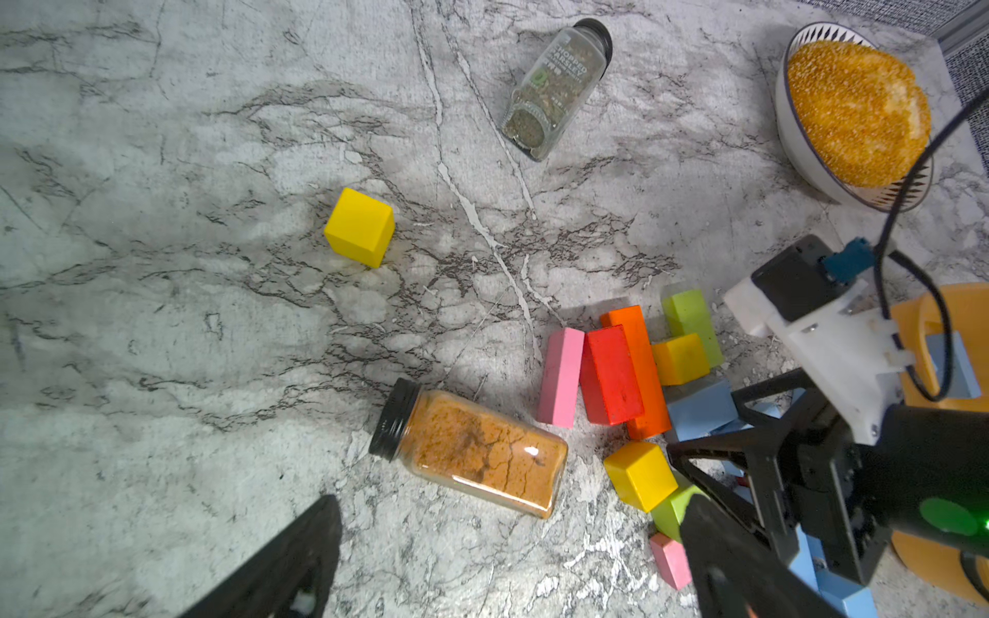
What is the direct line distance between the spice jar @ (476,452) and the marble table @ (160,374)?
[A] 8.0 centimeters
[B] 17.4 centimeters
B
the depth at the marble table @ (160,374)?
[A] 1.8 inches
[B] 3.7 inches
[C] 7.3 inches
C
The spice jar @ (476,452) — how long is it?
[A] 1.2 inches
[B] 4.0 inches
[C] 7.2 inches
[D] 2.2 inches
B
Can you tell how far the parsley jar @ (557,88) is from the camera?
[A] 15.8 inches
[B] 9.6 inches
B
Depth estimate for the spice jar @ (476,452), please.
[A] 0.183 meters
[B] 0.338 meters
A
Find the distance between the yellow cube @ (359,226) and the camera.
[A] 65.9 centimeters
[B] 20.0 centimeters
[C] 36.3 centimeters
B
